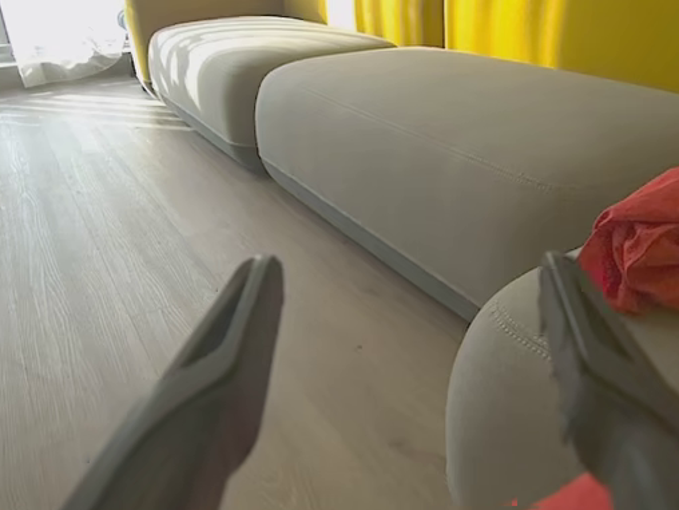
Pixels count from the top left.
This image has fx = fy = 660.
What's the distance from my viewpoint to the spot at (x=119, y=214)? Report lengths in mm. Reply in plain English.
Along the camera's viewing axis, the spot at (x=119, y=214) is 1829 mm out.
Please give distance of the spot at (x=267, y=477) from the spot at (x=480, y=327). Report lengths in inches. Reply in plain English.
Measured in 3D, the distance from the spot at (x=267, y=477) to the spot at (x=480, y=327) is 17.2 in.
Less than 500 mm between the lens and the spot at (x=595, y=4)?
No
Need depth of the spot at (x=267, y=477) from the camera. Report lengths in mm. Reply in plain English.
The spot at (x=267, y=477) sits 915 mm from the camera.
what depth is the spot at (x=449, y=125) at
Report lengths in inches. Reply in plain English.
From the lens, the spot at (x=449, y=125) is about 42.2 in away.
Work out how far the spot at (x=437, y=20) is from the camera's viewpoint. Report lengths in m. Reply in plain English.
From where the picture was taken, the spot at (x=437, y=20) is about 1.945 m away.
